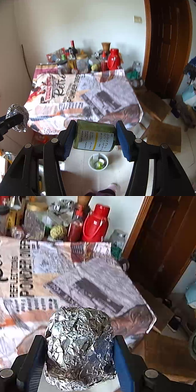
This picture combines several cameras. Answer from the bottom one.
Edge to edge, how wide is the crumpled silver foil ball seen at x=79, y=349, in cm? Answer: 3.9
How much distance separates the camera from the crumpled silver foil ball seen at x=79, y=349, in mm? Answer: 96
